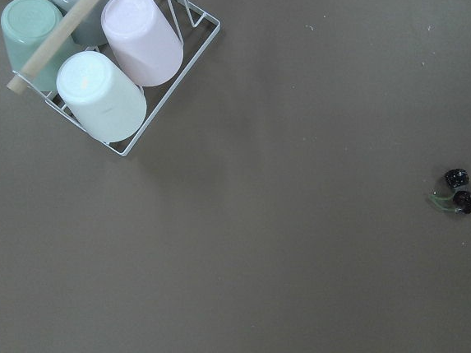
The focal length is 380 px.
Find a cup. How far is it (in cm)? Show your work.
Location: (146, 46)
Edges: (114, 51), (169, 24)
Size in the image = sqrt((169 - 114)^2 + (51 - 24)^2) = 61 px
True size ≈ 6.3 cm
Depth = focal length * true size / size in the image = 380 * 6.3 / 61 = 39.2 cm
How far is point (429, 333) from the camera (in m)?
0.457
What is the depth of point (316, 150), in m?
0.501
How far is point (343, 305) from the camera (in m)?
0.464
